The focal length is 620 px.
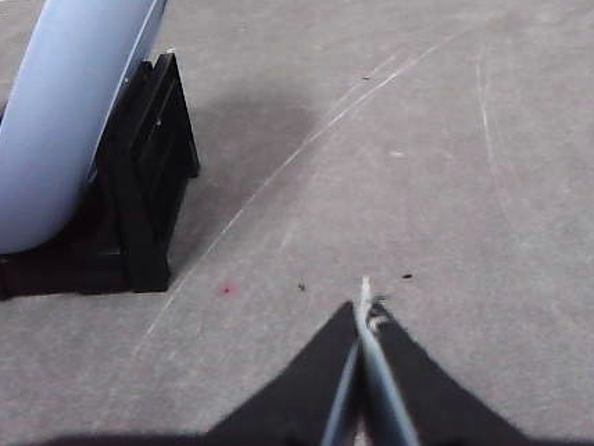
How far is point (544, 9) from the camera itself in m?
0.605

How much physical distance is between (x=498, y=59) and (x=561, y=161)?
0.550 feet

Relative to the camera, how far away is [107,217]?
312mm

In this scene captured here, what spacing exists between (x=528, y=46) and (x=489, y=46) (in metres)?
0.034

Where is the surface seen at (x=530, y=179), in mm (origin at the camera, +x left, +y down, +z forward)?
(-141, -26, 365)

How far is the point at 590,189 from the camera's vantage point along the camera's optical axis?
352 mm

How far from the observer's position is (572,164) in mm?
374

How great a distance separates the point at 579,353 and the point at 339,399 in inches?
7.97

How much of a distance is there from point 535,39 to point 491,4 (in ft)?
0.353

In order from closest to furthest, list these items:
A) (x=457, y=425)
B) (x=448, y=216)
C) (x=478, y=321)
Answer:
(x=457, y=425) → (x=478, y=321) → (x=448, y=216)

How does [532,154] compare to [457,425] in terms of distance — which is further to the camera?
[532,154]

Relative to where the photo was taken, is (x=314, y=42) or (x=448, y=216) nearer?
(x=448, y=216)

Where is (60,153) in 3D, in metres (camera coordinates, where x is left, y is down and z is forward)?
(0.087, -0.026, 0.244)

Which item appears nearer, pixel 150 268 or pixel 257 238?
pixel 150 268

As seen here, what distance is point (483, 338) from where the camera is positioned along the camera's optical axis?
0.271 metres

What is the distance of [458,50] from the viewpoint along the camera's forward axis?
53.5 cm

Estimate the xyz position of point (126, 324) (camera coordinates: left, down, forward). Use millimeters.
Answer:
(78, 47, 303)

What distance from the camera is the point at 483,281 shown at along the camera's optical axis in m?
0.300

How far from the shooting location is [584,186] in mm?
355

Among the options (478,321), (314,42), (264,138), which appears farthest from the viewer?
(314,42)

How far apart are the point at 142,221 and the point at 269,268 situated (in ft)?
0.222

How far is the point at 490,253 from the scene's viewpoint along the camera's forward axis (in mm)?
315
